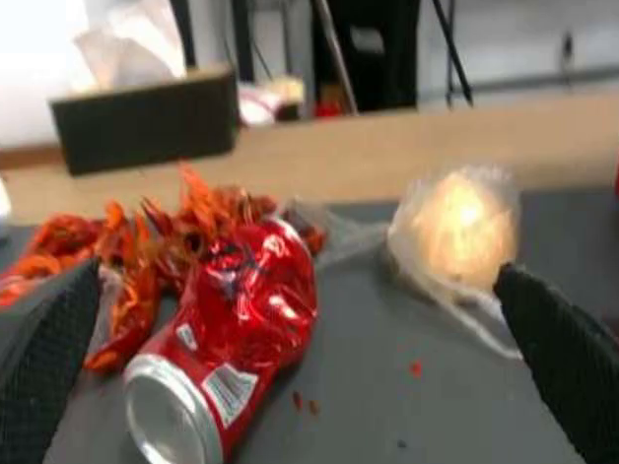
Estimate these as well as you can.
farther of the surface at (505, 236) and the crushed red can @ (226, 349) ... The surface at (505, 236)
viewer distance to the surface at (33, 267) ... 35 centimeters
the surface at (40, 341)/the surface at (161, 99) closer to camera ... The surface at (40, 341)
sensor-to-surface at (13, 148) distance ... 67 centimeters
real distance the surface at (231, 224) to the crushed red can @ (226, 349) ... 15 centimeters
